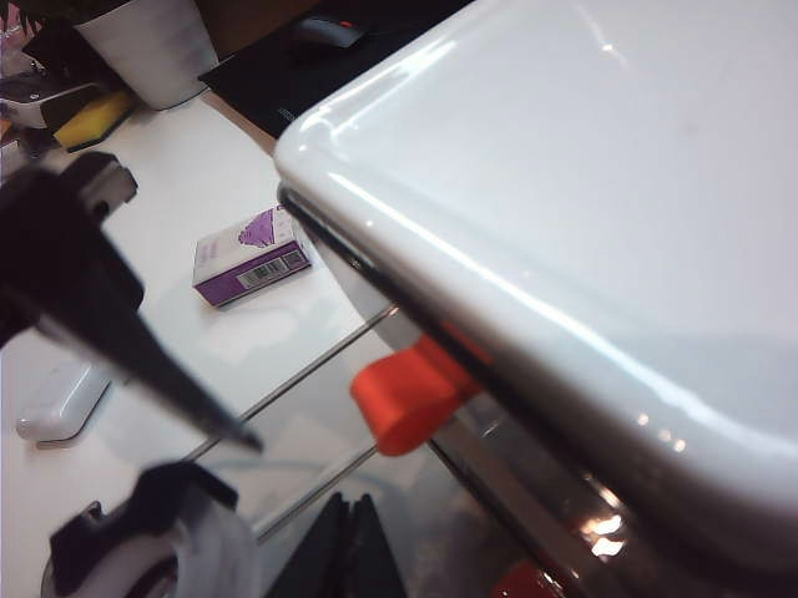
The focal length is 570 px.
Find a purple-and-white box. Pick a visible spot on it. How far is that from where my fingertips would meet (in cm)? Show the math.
Where the fingertips would meet: at (353, 517), depth ≈ 9.6 cm
Purple-and-white box: at (251, 261), depth ≈ 36.8 cm
Forward = object depth - fingertip depth = 36.8 - 9.6 = 27.2 cm
Right of the fingertips ≈ -9.1 cm
Down from the fingertips ≈ -6.1 cm
Straight-line distance = √(forward² + right² + down²) = √(27.2² + (-9.1)² + (-6.1)²) = 29.3 cm
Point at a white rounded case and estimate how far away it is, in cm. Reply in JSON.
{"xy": [62, 399], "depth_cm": 34.7}
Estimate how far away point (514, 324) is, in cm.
7.0
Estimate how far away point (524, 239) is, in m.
0.079
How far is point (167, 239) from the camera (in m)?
0.498
